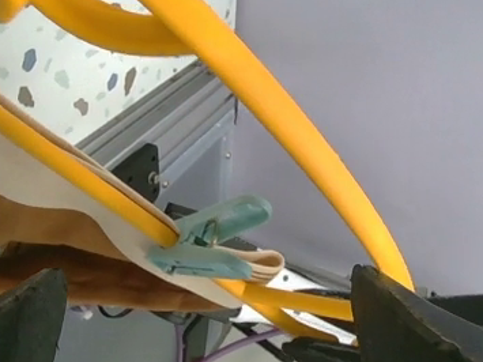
<question>how far is the teal clip away from the gripper tips</question>
<answer>roughly 2.6 centimeters</answer>
